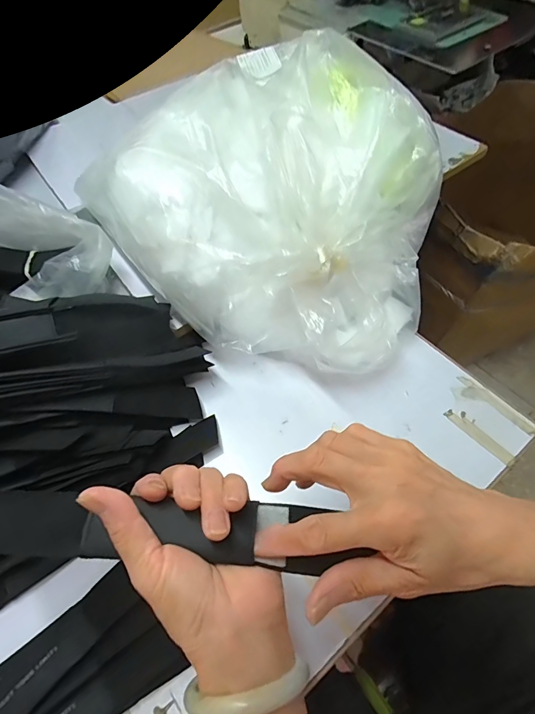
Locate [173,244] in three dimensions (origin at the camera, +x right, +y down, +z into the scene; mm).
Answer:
(-95, -113, 390)

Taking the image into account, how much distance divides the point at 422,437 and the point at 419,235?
26.4cm

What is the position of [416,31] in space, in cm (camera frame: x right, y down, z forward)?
(27.4, -59.8, 71.1)

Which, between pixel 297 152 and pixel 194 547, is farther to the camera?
pixel 297 152

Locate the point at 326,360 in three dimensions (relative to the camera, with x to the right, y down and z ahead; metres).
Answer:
(0.060, 0.004, 0.393)

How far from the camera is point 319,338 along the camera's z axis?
38.2 centimetres

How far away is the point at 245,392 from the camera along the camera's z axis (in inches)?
17.65

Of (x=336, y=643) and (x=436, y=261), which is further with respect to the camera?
(x=436, y=261)

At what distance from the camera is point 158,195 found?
0.397m

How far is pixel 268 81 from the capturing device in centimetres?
44.7

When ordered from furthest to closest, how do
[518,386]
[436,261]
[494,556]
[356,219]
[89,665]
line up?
[518,386], [436,261], [356,219], [89,665], [494,556]

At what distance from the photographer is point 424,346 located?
1.497ft

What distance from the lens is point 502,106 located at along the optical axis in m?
1.142

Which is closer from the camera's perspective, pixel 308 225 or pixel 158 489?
pixel 158 489

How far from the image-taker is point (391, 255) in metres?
0.467

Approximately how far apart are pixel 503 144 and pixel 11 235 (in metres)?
1.440

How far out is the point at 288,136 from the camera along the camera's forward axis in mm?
371

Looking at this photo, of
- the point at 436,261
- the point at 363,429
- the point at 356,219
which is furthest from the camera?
the point at 436,261

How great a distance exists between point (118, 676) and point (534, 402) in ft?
4.399

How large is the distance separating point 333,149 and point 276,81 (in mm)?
118

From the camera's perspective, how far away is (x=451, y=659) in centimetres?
38.2

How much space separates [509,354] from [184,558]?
141.7cm

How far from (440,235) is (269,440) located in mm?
708
